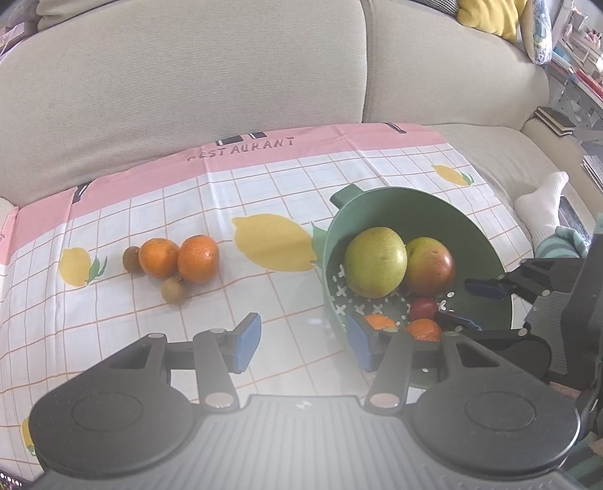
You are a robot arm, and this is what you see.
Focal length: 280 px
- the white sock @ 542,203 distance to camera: 41.1 centimeters
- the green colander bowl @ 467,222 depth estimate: 27.1 centimeters
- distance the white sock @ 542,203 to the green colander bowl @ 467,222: 34.5 centimeters
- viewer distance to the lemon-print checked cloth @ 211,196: 33.7 centimeters
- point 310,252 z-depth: 31.1 centimeters
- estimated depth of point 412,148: 46.7 centimeters
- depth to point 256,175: 37.4 centimeters
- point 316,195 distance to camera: 36.2 centimeters
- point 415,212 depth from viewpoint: 28.8 centimeters
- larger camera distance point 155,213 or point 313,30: point 313,30
